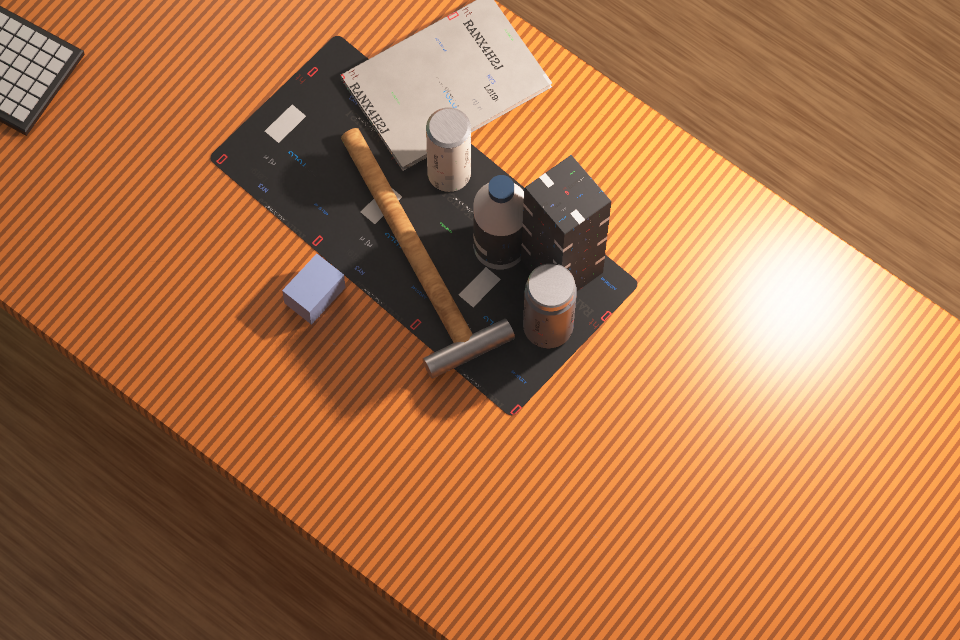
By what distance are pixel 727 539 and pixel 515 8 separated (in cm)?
123.8

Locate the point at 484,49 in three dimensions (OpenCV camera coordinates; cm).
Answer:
(0.6, -33.5, 339.0)

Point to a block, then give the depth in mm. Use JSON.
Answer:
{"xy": [314, 289], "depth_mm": 3241}

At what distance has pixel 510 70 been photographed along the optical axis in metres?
3.379

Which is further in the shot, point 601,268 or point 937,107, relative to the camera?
point 937,107

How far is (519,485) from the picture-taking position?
125.81 inches

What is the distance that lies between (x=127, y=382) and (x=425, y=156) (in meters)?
0.458

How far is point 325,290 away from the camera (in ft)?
10.633

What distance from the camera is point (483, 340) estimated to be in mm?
3233

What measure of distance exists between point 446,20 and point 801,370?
2.052ft

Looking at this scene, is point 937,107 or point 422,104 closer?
point 422,104

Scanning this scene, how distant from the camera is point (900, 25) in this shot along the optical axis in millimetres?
4139

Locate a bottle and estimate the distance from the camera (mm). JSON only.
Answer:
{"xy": [498, 223], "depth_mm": 3177}

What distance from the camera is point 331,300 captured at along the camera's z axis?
3.273m

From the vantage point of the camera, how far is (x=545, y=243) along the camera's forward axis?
316.6cm

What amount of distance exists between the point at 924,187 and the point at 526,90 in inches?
35.59

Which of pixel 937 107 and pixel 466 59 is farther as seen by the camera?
pixel 937 107

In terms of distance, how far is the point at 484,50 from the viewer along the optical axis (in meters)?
3.389

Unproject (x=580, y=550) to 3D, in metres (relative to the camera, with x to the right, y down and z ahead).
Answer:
(0.116, 0.267, 3.167)
